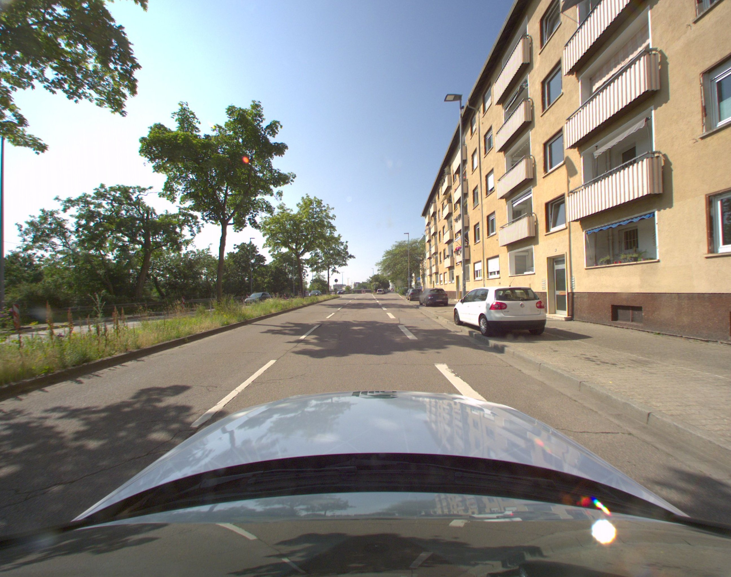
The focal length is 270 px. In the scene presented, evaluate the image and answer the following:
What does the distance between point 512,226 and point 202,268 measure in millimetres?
37432

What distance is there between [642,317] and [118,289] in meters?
33.7

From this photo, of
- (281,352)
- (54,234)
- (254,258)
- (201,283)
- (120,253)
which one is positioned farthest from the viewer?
(254,258)

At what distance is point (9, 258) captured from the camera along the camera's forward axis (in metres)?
21.0

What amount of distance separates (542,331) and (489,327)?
1.56m

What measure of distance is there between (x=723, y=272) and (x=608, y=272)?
2986 mm

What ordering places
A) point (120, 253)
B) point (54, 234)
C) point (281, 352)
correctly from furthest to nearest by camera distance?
point (120, 253) > point (54, 234) > point (281, 352)

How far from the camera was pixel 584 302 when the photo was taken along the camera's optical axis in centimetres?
1011

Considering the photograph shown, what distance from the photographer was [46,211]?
1774cm

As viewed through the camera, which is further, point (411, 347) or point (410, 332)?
point (410, 332)

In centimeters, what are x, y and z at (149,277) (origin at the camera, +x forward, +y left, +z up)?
(2543, 2056, 89)

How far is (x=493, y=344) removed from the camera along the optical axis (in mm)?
7219

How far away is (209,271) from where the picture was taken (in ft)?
116

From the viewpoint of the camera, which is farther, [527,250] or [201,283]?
[201,283]

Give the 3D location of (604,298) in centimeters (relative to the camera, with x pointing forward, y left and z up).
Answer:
(923, -790, -38)

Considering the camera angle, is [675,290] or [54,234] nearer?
[675,290]

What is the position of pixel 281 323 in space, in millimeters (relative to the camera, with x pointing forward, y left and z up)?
(12210, 3964, -1608)

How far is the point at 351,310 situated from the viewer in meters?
19.6

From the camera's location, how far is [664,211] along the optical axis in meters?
7.23

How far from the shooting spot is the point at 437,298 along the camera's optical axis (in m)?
20.6

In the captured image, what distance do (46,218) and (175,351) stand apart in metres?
20.9

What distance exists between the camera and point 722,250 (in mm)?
6069

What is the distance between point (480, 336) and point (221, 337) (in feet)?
25.7
